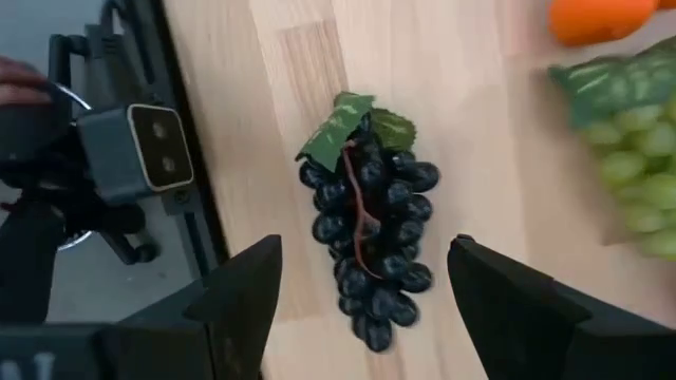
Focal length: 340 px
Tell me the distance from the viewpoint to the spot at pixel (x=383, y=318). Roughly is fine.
18 cm
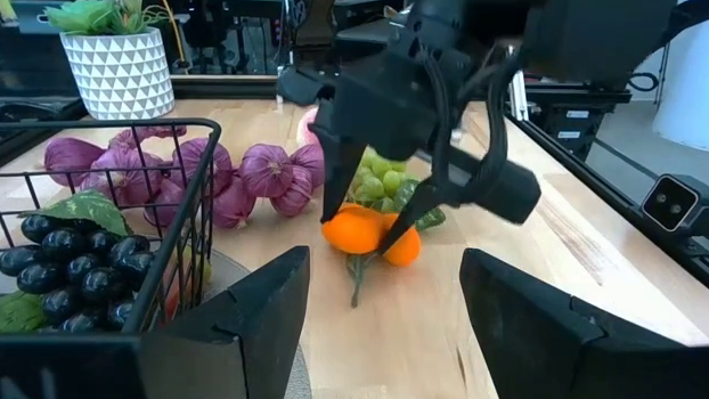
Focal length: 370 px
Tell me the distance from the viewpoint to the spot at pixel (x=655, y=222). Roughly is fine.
35 cm
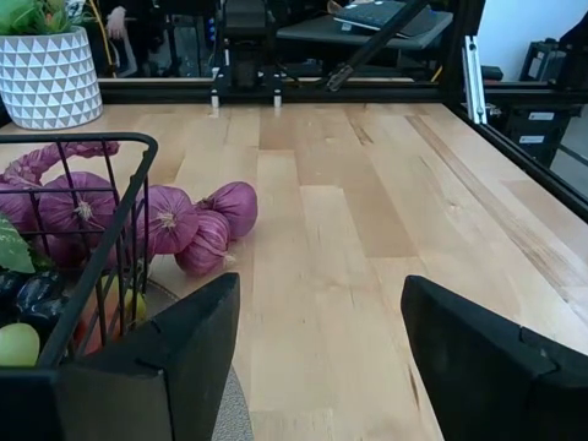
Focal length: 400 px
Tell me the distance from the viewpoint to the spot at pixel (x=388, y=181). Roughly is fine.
46 cm
